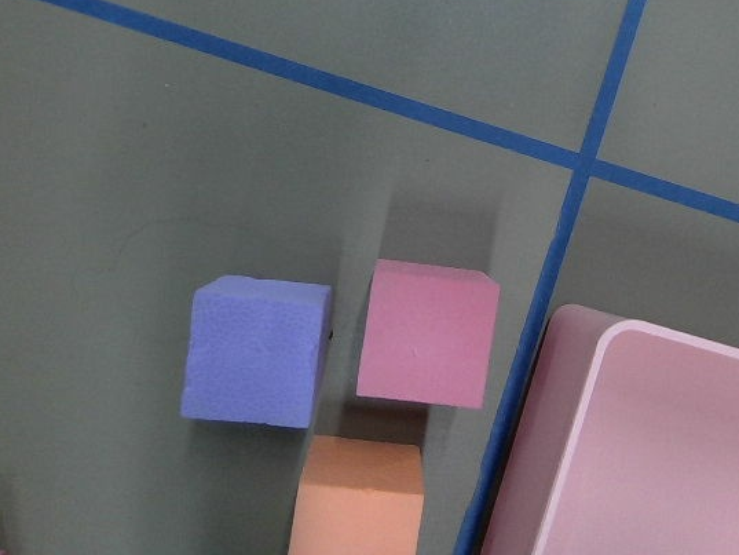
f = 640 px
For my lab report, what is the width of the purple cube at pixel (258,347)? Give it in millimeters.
I'd estimate 58mm.

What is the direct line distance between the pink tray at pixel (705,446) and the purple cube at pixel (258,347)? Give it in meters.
Close to 0.257m.

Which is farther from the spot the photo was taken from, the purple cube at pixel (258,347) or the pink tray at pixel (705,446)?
The pink tray is more distant.

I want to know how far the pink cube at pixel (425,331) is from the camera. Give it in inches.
11.6in or so.

